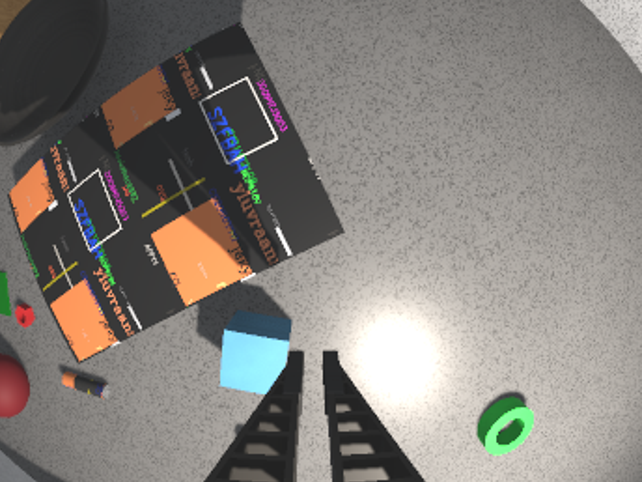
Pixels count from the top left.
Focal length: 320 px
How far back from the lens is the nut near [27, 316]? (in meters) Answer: approx. 0.200 m
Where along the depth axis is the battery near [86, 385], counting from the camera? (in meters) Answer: approx. 0.205 m
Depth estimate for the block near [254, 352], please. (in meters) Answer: approx. 0.180 m
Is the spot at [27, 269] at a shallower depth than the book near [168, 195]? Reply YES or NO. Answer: NO
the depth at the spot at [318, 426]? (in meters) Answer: approx. 0.229 m
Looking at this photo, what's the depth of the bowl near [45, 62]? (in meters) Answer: approx. 0.187 m
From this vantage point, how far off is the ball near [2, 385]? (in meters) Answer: approx. 0.166 m
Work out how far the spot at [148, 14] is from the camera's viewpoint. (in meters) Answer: approx. 0.193 m
